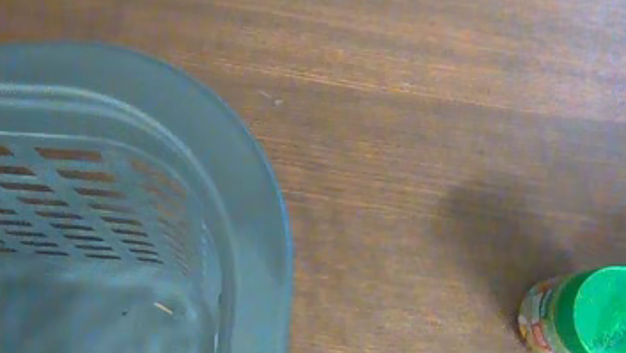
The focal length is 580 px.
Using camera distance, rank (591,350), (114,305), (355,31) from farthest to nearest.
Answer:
(355,31), (114,305), (591,350)

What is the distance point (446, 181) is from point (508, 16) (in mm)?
164

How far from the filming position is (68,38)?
485 mm

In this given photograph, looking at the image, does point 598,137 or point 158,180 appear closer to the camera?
point 158,180

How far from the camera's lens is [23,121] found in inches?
7.42

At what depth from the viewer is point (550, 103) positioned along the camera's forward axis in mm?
499

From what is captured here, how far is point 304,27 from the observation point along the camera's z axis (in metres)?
0.504

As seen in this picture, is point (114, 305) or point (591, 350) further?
point (114, 305)

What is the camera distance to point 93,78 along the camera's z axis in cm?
17.7

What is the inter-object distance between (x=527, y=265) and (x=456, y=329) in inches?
3.01

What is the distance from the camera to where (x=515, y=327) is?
0.442 metres

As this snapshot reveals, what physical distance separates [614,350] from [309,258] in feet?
0.691

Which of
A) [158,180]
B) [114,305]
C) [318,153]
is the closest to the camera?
[158,180]

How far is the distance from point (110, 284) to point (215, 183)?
11.06 inches

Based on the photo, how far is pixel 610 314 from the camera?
14.31 inches

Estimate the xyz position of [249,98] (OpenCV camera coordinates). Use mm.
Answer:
(-54, -65, 481)

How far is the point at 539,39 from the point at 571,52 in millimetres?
29

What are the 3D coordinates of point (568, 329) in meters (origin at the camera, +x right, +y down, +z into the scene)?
(0.158, 0.095, 0.365)

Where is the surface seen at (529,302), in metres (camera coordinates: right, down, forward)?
(0.156, 0.092, 0.425)

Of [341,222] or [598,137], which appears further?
[598,137]

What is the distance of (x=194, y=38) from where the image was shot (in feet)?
1.619

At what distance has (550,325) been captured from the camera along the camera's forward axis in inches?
15.05

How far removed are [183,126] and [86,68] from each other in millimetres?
37
